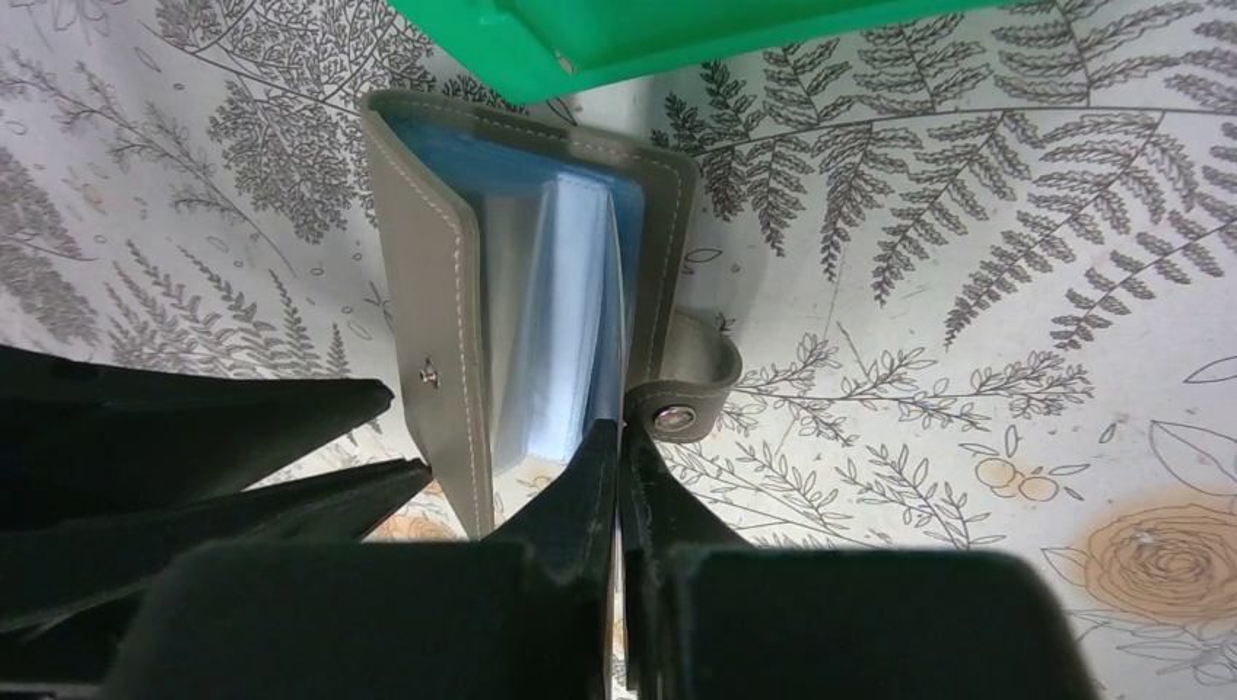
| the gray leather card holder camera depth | 17.0 centimeters |
